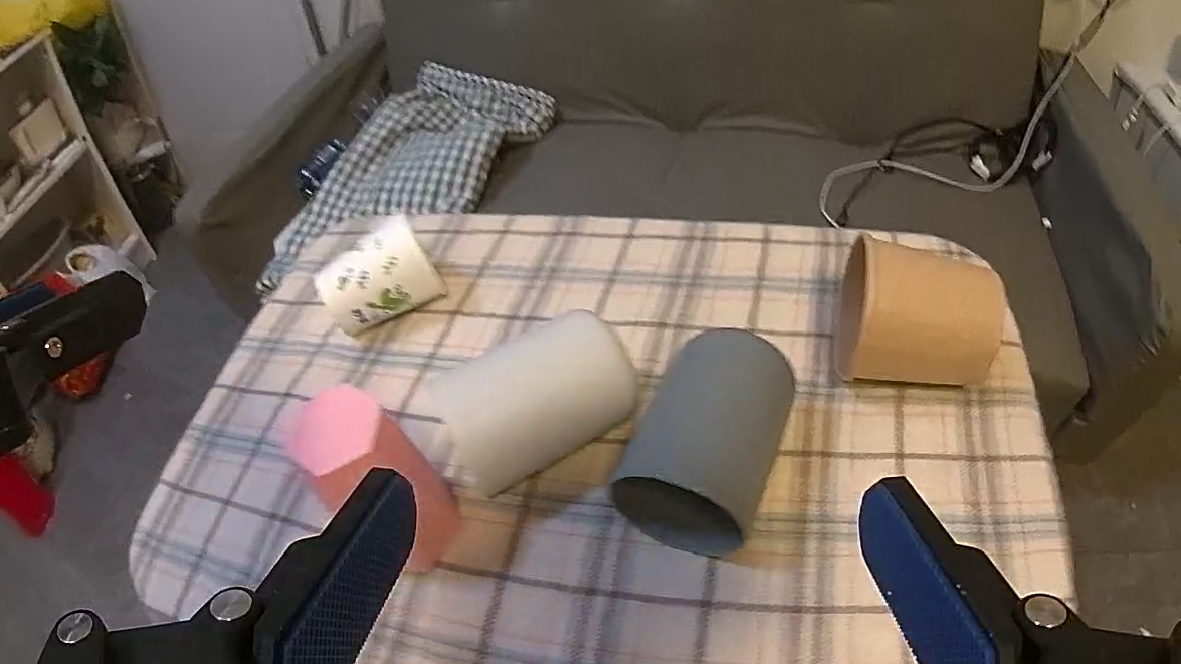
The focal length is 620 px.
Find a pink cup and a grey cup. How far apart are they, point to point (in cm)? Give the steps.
Pink cup: at (341, 433), depth ≈ 25.4 cm
Grey cup: at (693, 474), depth ≈ 26.0 cm
Offset in the image plane ≈ 15.9 cm
Depth offset = 26.0 - 25.4 = 0.6 cm
Distance = sqrt(offset in the image plane^2 + depth offset^2) = sqrt(15.9^2 + 0.6^2) = 15.9 cm
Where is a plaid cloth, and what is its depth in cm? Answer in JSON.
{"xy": [576, 660], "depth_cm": 26.4}
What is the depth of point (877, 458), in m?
0.331
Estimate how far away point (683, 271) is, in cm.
45.4
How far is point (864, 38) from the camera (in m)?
0.849
